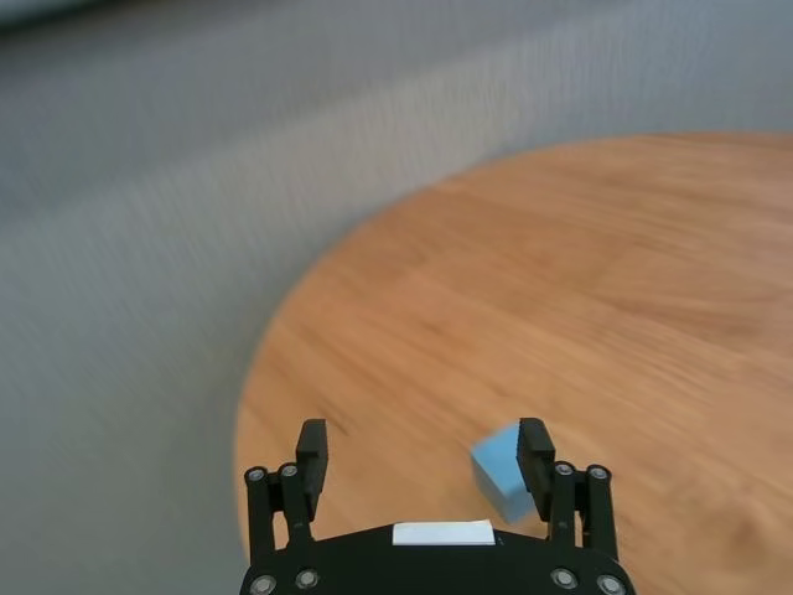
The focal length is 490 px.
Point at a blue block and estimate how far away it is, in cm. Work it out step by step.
Position in the image: (493, 458)
Opposite edges: (492, 435), (511, 522)
Span in pixels = √((511 - 492)² + (522 - 435)²) = 89 px
Real span ≈ 4.2 cm
Depth = focal length · real span / span in pixels = 490 · 4.2 / 89 = 23.1 cm
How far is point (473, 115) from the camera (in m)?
0.540
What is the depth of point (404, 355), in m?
0.352
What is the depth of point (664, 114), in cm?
67.2
